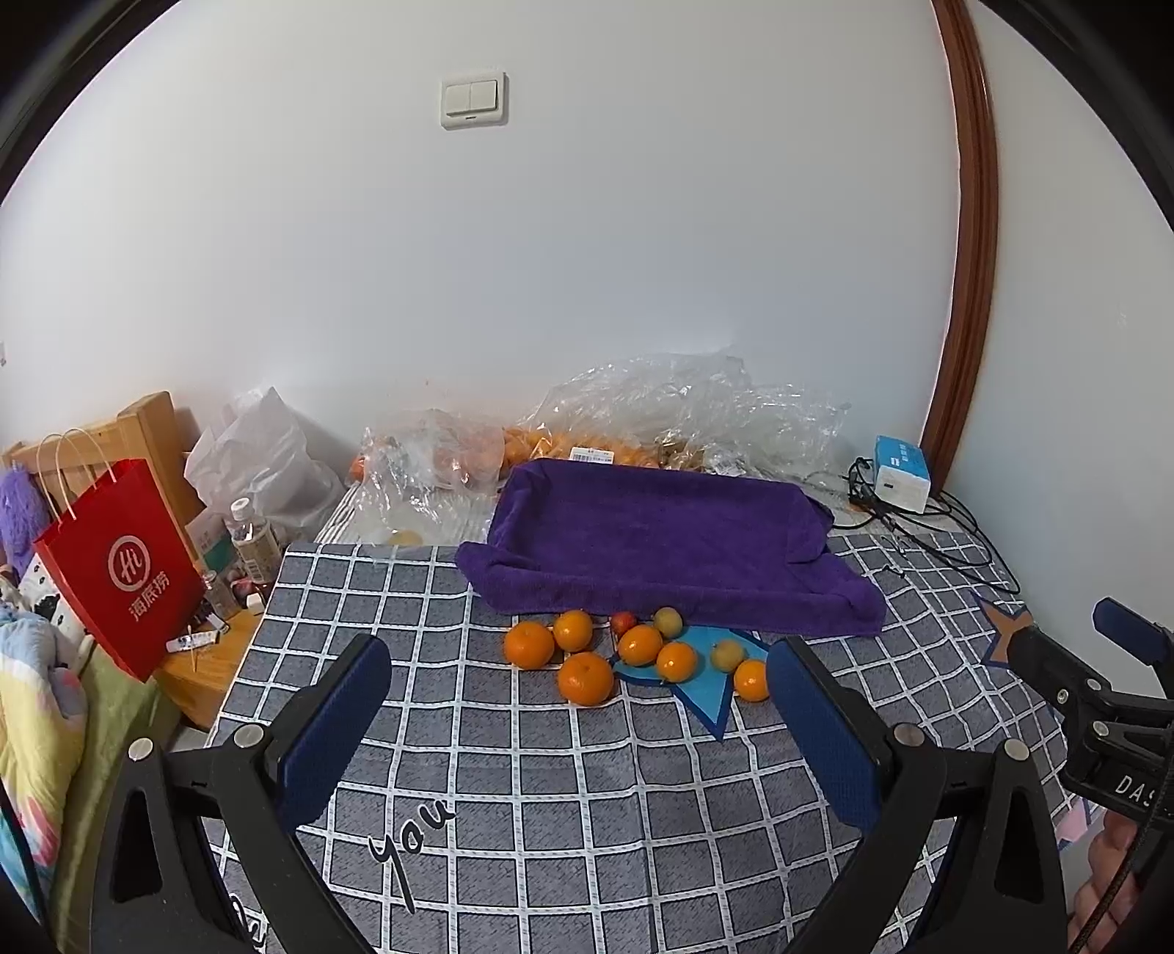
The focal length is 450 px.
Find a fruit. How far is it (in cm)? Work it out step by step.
Location: (637, 650)
Edges: (628, 665), (651, 626)
Size in the image = √((651 - 628)² + (665 - 626)²) = 45 px
Physical size ≈ 3.6 cm
Depth = focal length · physical size / size in the image = 450 · 3.6 / 45 = 36.0 cm
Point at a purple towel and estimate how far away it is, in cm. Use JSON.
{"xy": [661, 544], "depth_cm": 47.0}
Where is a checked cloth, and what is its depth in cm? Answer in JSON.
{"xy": [588, 808], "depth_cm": 24.1}
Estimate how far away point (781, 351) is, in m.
0.600
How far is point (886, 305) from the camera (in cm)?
54.5
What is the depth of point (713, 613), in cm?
37.4
